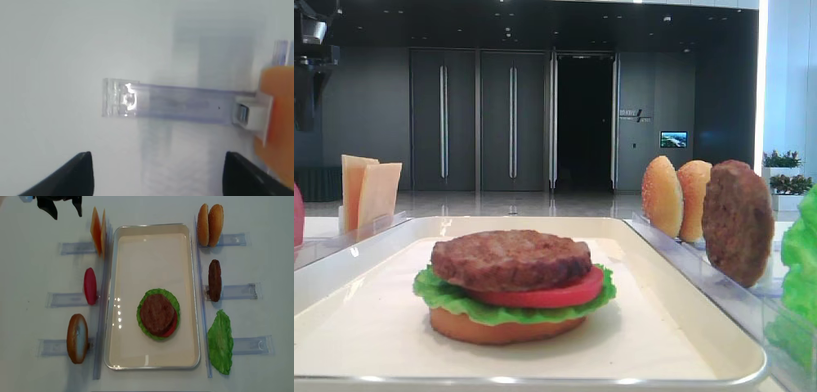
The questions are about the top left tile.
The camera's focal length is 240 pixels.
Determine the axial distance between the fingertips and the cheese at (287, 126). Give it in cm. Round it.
5cm
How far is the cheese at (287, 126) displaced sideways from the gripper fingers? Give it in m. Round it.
right 0.09m
